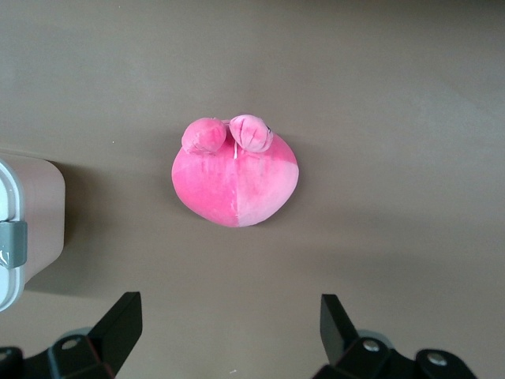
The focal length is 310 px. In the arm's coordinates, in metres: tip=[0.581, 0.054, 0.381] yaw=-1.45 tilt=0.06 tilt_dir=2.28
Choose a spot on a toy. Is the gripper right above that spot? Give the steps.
Toy: at (235, 170)
Spot straight below the gripper: (253, 206)
Offset right in the picture ~ -0.022 m
Offset up in the picture ~ 0.051 m
Picture right, in the arm's axes = (cos(yaw), sin(yaw)) = (cos(-1.45), sin(-1.45)) = (0.121, -0.993)
Picture up, in the arm's axes = (-sin(yaw), cos(yaw)) = (0.993, 0.121)
Move = offset right * picture right + offset up * picture up = -0.022 * (0.121, -0.993) + 0.051 * (0.993, 0.121) = (0.048, 0.028) m
New position = tip + move = (0.581, 0.054) + (0.048, 0.028) = (0.629, 0.082) m
Distance to move = sqrt(0.048**2 + 0.028**2) = 0.056 m
Lined up (within 0.02 m)? 0.056 >= 0.02, so no
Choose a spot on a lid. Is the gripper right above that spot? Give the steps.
Lid: at (13, 225)
Spot straight below the gripper: (253, 206)
Offset right in the picture ~ -0.315 m
Offset up in the picture ~ -0.017 m
Picture right, in the arm's axes = (cos(yaw), sin(yaw)) = (cos(-1.45), sin(-1.45)) = (0.121, -0.993)
Picture up, in the arm's axes = (-sin(yaw), cos(yaw)) = (0.993, 0.121)
Move = offset right * picture right + offset up * picture up = -0.315 * (0.121, -0.993) + (-0.017) * (0.993, 0.121) = (-0.055, 0.311) m
New position = tip + move = (0.581, 0.054) + (-0.055, 0.311) = (0.526, 0.365) m
Distance to move = sqrt((-0.055)**2 + 0.311**2) = 0.316 m
Lined up (within 0.02 m)? 0.316 >= 0.02, so no
